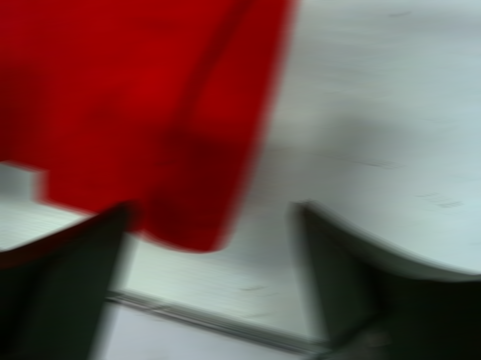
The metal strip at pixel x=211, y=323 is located five inches from the end effector's fingertips.
